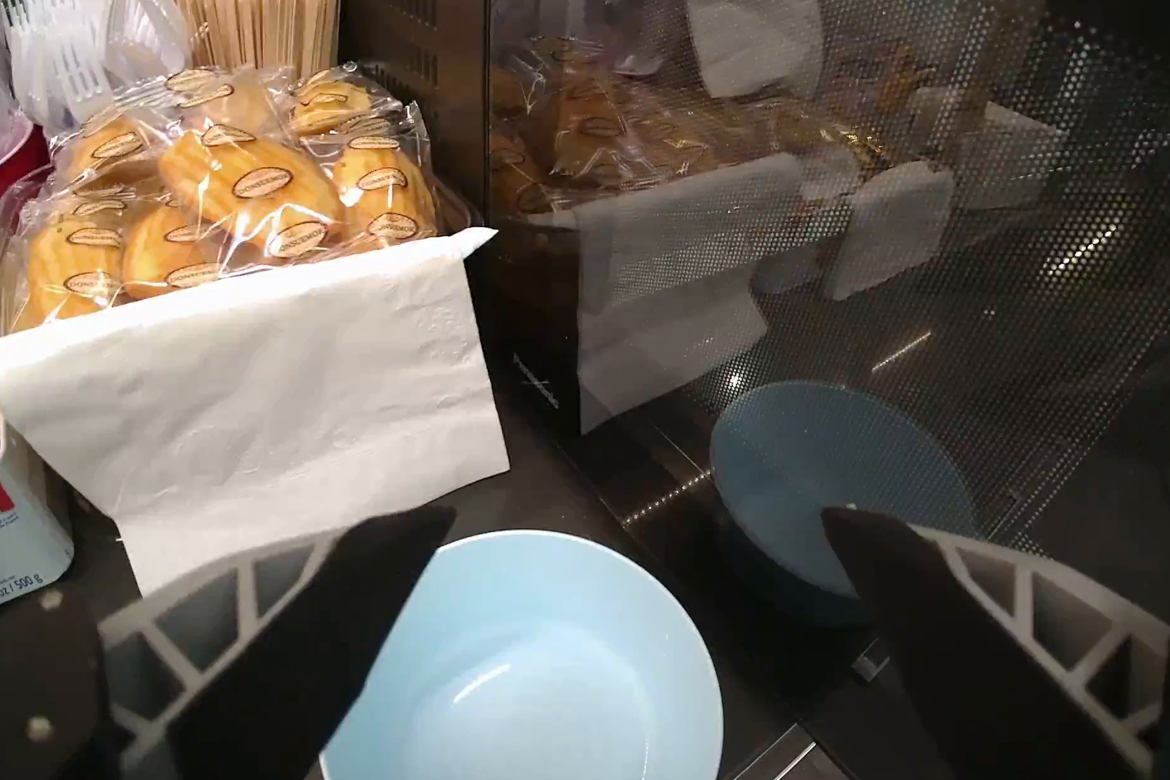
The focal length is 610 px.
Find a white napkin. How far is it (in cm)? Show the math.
Pixel: (255, 379)
Opposite edges: (55, 469), (485, 361)
Span in the image = √((485 - 55)² + (469 - 361)²) = 443 px
Actual span ≈ 16.4 cm
Distance = focal length × actual span / span in the image = 610 × 16.4 / 443 = 22.6 cm
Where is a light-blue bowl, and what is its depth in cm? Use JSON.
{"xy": [533, 739], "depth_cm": 20.4}
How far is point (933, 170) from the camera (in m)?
0.14
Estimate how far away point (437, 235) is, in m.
0.28
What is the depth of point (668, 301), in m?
0.22
